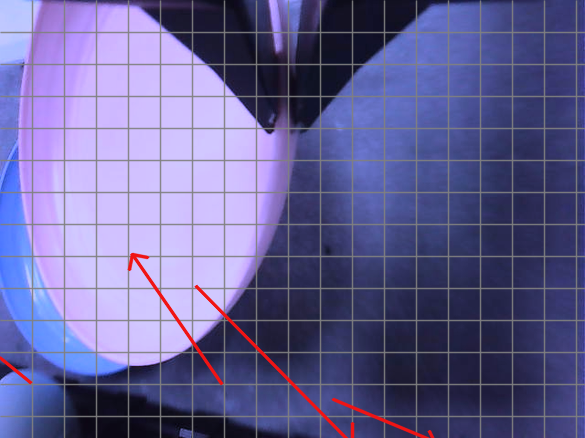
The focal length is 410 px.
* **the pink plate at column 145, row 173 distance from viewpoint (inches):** 8
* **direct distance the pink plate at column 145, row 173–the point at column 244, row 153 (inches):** 3
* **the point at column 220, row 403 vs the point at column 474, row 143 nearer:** point at column 474, row 143
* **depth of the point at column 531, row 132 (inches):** 8
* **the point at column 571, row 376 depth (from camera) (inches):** 8
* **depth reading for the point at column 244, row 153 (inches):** 7
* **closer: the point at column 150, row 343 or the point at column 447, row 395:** point at column 150, row 343
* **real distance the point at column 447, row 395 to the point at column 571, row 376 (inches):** 2
